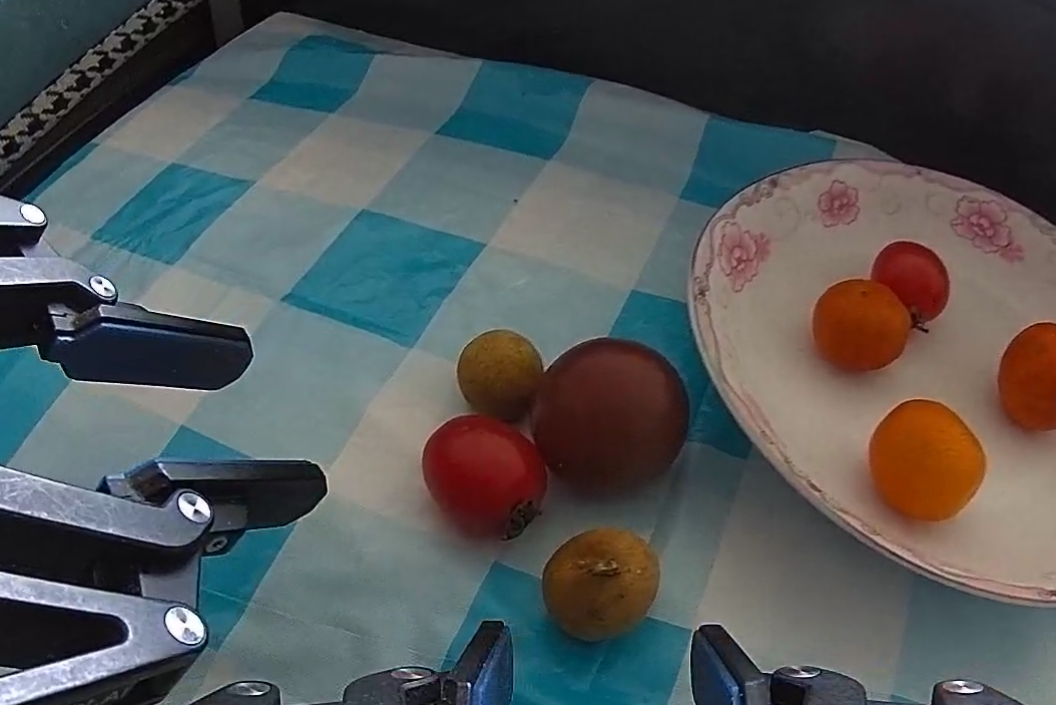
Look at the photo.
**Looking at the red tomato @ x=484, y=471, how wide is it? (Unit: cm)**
3.4 centimetres

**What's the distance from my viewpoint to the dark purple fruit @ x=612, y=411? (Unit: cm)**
18.1 centimetres

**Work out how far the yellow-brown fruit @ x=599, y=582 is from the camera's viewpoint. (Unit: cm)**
16.4 centimetres

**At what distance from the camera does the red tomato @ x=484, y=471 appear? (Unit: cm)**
17.9 centimetres

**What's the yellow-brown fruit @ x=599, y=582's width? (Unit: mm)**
29 millimetres

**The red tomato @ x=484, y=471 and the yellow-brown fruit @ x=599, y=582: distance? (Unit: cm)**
4.0 centimetres

